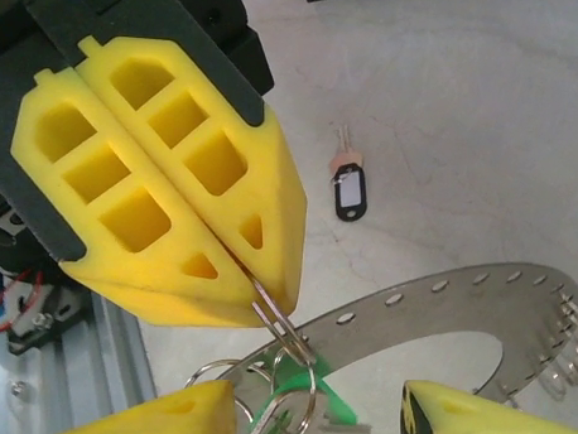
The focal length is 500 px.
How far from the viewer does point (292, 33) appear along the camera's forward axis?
0.501 metres

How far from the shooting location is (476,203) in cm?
30.6

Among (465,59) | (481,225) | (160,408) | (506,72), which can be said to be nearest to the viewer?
(160,408)

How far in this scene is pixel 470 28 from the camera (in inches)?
15.85

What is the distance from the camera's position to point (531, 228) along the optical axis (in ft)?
0.925

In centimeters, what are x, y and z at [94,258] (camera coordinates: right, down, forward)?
(-3.7, 0.8, 9.5)

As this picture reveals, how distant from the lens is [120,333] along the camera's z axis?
0.361 m

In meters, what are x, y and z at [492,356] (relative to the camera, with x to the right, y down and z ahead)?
(0.105, 0.072, 0.250)

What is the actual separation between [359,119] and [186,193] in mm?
312

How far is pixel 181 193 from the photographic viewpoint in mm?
99

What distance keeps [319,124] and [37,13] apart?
0.310 meters

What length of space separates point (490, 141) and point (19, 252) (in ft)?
1.183

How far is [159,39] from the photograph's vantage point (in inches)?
4.15

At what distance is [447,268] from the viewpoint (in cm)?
28.9

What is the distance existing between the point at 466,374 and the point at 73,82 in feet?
0.749

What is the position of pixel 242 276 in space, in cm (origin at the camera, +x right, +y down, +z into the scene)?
(-0.9, 1.1, 9.5)

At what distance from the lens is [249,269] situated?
9.5 cm

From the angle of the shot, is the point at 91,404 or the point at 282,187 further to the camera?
the point at 91,404

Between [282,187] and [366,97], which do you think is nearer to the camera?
[282,187]

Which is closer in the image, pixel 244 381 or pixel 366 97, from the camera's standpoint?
pixel 244 381

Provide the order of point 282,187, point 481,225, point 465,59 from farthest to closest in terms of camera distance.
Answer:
point 465,59, point 481,225, point 282,187

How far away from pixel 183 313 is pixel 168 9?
0.064 m
